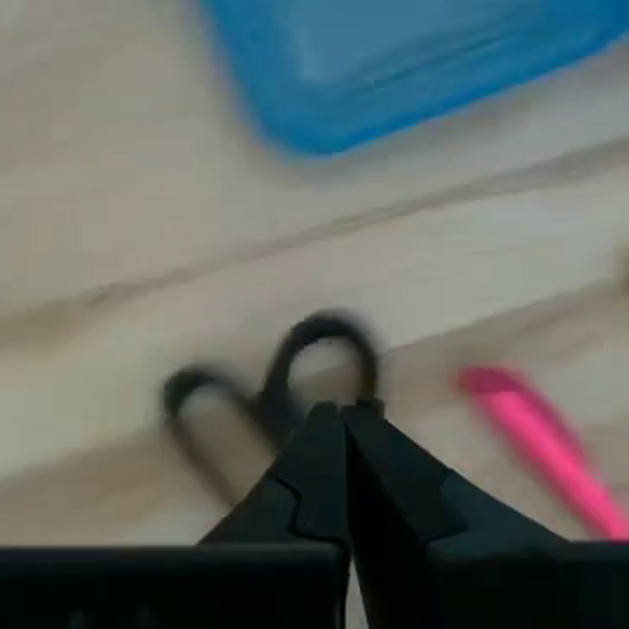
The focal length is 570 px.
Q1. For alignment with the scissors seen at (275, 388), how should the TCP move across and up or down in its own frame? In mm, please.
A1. 12 mm to the left and 26 mm down.

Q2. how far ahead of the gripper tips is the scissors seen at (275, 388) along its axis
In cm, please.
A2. 6.4 cm.

